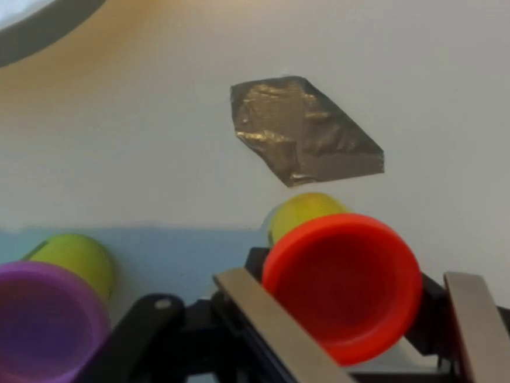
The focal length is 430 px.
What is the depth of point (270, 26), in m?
0.171
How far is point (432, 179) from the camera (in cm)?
19.5
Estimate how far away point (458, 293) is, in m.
0.112
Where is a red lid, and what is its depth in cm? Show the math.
Pixel: (345, 287)
Endpoints: (298, 227), (402, 335)
Apparent size = √((402 - 298)² + (335 - 227)²) = 150 px
Physical size ≈ 4.6 cm
Distance = focal length · physical size / apparent size = 430 · 4.6 / 150 = 13.2 cm
